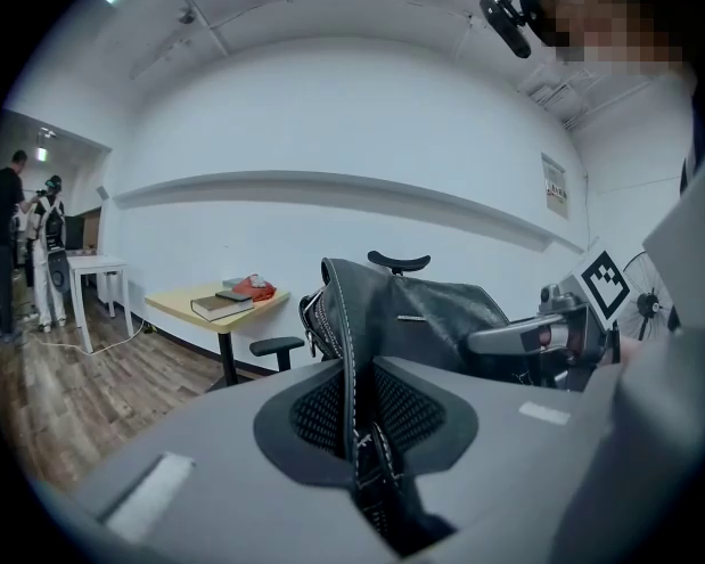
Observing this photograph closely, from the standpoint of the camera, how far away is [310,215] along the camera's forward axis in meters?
1.042

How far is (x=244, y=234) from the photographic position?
3.484 feet

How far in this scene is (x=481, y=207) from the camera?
0.910 meters

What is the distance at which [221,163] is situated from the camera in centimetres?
86.5

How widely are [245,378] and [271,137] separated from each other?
5.543 feet

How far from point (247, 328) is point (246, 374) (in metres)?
0.398

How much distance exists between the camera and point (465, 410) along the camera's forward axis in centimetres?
4.8

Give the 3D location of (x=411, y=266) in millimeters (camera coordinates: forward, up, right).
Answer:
(838, 81, 300)

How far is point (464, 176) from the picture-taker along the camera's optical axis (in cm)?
84.6

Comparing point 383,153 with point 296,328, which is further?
point 296,328

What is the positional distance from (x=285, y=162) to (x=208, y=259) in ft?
2.956

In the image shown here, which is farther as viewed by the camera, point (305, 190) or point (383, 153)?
point (305, 190)

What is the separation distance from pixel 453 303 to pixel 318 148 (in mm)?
1098

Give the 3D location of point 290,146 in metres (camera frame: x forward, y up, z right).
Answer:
(0.850, 0.820, -0.379)

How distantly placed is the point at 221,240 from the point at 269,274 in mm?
471

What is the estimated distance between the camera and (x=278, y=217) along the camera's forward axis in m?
1.046

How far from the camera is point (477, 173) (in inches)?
33.04

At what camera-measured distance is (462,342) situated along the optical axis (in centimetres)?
16.1

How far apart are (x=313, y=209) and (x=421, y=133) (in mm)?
843

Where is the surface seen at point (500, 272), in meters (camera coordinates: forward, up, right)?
(1.070, 0.066, 1.137)

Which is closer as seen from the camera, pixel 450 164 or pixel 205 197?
pixel 450 164
